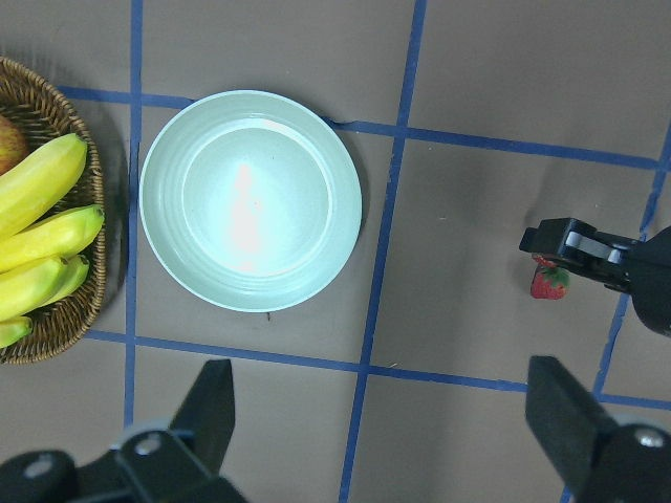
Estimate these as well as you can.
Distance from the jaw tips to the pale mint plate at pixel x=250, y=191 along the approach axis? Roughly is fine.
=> 298 millimeters
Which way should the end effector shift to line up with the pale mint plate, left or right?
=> left
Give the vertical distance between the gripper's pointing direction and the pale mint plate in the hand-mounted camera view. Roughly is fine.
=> 31 millimeters up
